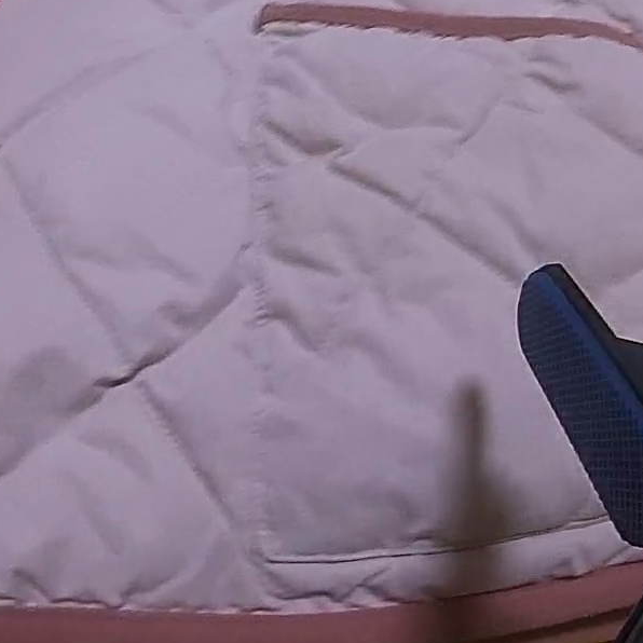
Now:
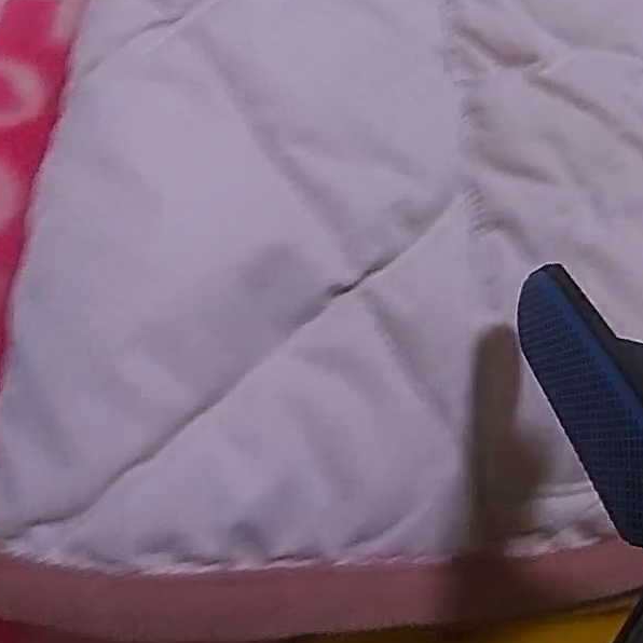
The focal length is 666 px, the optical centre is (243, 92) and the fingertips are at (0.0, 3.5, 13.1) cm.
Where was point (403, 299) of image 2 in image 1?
[170, 389]
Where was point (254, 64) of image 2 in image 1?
[48, 188]
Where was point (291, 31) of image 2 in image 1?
[90, 151]
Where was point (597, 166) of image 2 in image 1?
[385, 251]
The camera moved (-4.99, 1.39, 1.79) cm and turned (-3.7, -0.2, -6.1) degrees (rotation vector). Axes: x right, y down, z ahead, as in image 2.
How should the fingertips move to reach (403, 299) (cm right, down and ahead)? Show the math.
Match in image 1: (170, 389)
Lens distortion: large, but it mostly cancels out here
Corrected for the turn = (170, 389) rotated by (3.7, 0.2, 6.1) degrees = (146, 330)
Shift in x = 146 - 403 = -257 px
Pixels from centre = 146 - 243 = -97 px
Depth = (focal length * move right - pixels from centre * move ahead) / shift = (666 * (-4.99) - (-97) * 1.79) / (-257) = (-3323.34 - (-173.63)) / (-257) = -3149.71 / (-257) = 12.3 cm
Right of the camera ≈ 3.1 cm
Down from the camera ≈ 4.0 cm
Offset = (right, down, depth) - fingertips = (3.1, 4.0, 12.3) - (0.0, 3.5, 13.1) = (3.1, 0.5, -0.8) cm
Between the fingers? maybe
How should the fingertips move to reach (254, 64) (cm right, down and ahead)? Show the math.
Match in image 1: (48, 188)
Lens distortion: small
Corrected for the turn = (48, 188) rotated by (3.7, 0.2, 6.1) degrees = (45, 124)
Shift in x = 45 - 254 = -209 px
Pixels from centre = 45 - 243 = -198 px
Depth = (focal length * move right - pixels from centre * move ahead) / shift = (666 * (-4.99) - (-198) * 1.79) / (-209) = (-3323.34 - (-354.42)) / (-209) = -2968.92 / (-209) = 14.2 cm
Right of the camera = (x - centre x) * depth / focal length = (254 - 243) * 14.2 / 666 = 0.2 cm
Down from the camera = (y - centre y) * depth / focal length = (64 - 92) * 14.2 / 666 = -0.6 cm
Offset = (right, down, depth) - fingertips = (0.2, -0.6, 14.2) - (0.0, 3.5, 13.1) = (0.2, -4.1, 1.1) cm
Between the fingers? no
